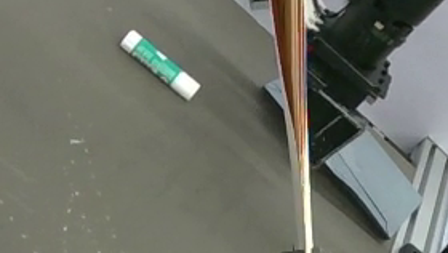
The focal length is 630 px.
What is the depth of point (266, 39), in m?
0.753
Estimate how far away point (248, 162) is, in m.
0.620
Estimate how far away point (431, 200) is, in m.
0.791
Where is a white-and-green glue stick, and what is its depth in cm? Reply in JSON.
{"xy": [136, 45], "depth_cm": 58.4}
